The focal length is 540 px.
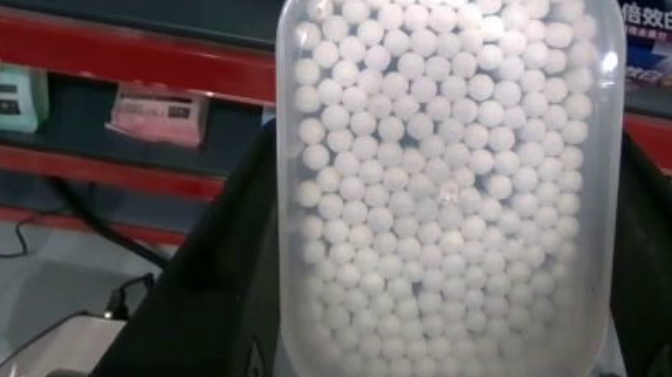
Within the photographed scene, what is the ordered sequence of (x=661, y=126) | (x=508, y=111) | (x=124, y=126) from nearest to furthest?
(x=508, y=111), (x=661, y=126), (x=124, y=126)

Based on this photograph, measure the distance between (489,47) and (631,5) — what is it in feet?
0.847

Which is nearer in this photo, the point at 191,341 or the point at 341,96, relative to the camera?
the point at 191,341

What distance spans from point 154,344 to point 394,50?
0.203ft

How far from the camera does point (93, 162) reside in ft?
2.505

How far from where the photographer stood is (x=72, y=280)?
1347 mm

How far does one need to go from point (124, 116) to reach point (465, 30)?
0.717m

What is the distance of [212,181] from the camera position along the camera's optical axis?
76.4 cm

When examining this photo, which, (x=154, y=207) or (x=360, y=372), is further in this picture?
(x=154, y=207)

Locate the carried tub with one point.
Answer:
(444,149)

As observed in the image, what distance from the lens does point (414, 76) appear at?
0.100 m

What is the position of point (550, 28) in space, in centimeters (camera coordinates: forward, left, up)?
(9.6, -3.9, 2.9)

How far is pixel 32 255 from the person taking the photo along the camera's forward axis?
4.439ft

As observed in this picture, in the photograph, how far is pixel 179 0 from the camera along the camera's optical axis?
0.354 meters

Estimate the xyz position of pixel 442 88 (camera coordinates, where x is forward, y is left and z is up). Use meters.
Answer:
(0.100, -0.020, 0.019)

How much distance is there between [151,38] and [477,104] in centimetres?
30.0

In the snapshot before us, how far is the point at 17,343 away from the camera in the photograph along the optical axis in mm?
1330

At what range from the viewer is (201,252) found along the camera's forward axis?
0.301ft
